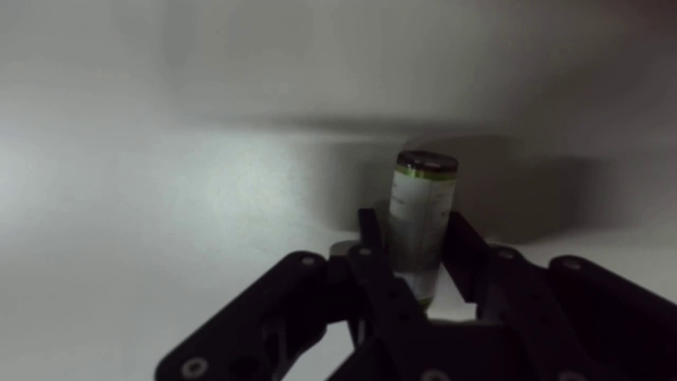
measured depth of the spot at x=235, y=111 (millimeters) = 169
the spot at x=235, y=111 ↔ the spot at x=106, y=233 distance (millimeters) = 90
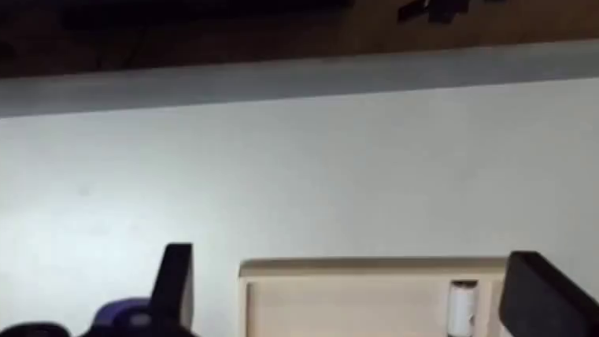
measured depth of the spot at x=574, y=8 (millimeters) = 1282
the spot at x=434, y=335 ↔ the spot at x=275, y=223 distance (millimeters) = 200
